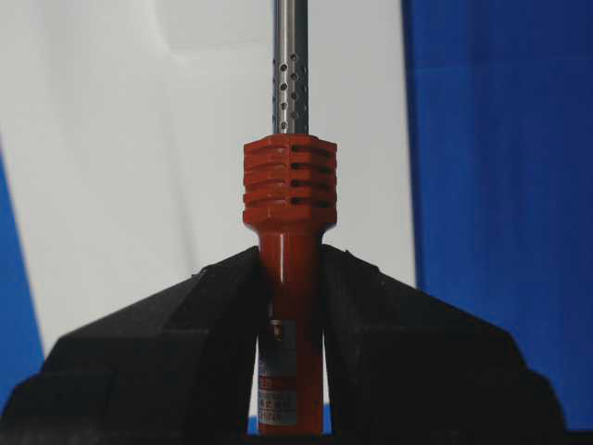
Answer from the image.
Say the depth of the surface at x=18, y=42.
312 mm.
Compared with the surface at x=437, y=410, is the surface at x=18, y=174 closer to the camera? Return a boolean.
False
Does the camera see the surface at x=526, y=420 at a greater distance than the surface at x=430, y=49? Return a boolean.
False
In three-dimensional space, how far apart are the surface at x=430, y=49 and the surface at x=18, y=42?
228 mm.
Which object, the surface at x=448, y=338 or the surface at x=303, y=95, has more distance to the camera?
The surface at x=303, y=95.
